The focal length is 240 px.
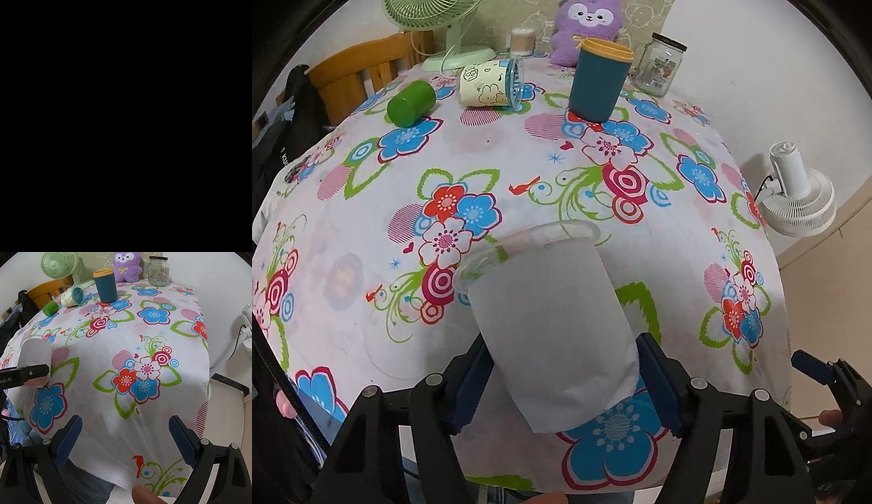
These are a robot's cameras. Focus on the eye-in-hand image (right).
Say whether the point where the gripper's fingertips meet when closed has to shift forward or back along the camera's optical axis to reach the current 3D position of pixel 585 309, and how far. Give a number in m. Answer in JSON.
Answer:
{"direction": "back", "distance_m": 0.039}

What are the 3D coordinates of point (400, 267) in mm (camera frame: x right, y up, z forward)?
(-119, 3, 144)

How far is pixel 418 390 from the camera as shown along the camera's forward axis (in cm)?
6.2

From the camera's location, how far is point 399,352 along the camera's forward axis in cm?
12.0

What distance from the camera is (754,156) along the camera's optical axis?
53.7cm

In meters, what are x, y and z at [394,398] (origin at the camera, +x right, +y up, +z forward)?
(-0.062, -0.046, 0.061)

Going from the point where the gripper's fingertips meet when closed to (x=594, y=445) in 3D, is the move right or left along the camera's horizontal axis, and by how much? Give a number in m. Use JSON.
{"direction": "right", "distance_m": 0.019}

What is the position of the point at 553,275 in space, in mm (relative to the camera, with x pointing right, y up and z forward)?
(-4, -2, 94)

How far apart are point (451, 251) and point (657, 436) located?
0.632 ft

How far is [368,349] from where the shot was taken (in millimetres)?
114

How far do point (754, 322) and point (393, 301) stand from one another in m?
0.313

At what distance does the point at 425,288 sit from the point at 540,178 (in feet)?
0.430

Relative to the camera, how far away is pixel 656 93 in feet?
1.168

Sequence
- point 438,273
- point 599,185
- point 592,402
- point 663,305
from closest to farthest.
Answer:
point 592,402
point 438,273
point 663,305
point 599,185

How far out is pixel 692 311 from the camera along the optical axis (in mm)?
170

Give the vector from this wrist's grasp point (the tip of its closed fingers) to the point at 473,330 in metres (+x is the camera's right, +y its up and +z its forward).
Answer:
(-0.056, -0.002, 0.006)

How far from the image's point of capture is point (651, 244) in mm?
189

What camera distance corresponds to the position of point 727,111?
1.453 ft

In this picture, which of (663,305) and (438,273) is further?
(663,305)

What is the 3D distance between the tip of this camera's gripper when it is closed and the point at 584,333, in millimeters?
45

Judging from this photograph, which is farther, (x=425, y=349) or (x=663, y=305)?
(x=663, y=305)

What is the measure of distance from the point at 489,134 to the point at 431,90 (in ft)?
0.389

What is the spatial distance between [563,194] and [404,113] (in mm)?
227

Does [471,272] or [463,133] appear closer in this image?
[471,272]

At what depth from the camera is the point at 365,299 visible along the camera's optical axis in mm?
128

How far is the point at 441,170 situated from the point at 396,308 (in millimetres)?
130

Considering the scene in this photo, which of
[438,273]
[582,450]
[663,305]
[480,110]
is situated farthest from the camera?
[480,110]
